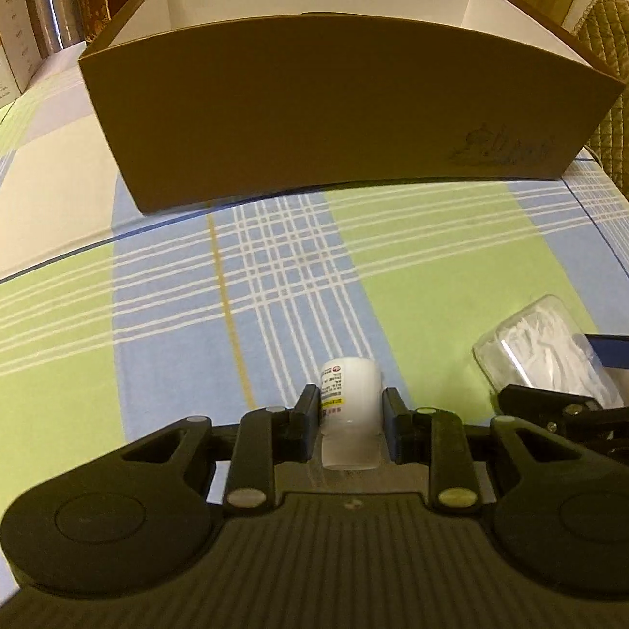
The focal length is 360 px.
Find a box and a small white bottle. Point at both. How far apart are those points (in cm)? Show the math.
Box: pixel (216, 99), depth ≈ 14.6 cm
Small white bottle: pixel (350, 381), depth ≈ 14.4 cm
Difference in the image plane ≈ 14.7 cm
Depth difference = 14.6 - 14.4 = 0.2 cm
Distance = √(difference in the image plane² + depth difference²) = √(14.7² + 0.2²) = 14.7 cm
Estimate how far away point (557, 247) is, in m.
0.240
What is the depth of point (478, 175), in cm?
25.1
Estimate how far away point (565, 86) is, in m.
0.173
